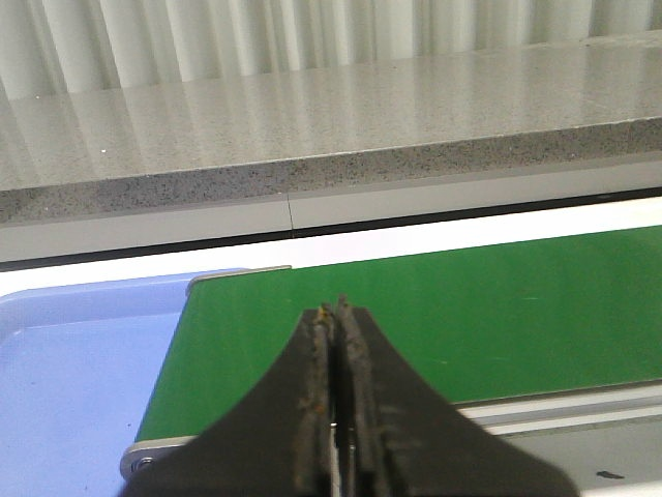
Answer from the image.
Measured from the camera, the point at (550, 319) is 0.301 metres away.
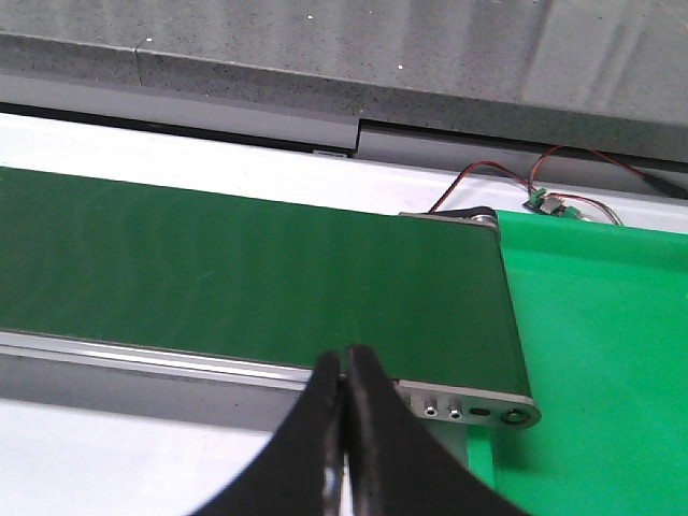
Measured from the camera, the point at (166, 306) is 0.319 metres away.
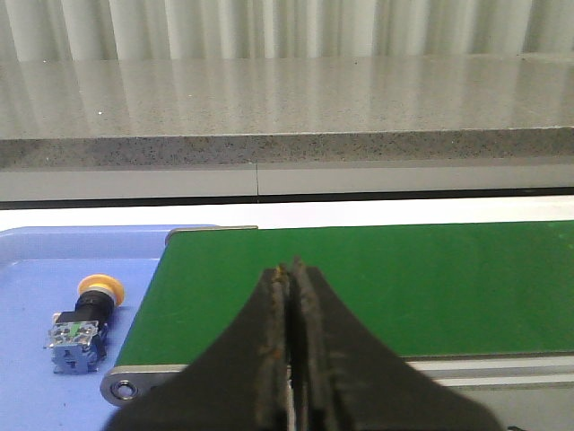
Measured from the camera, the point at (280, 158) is 0.557 metres away.
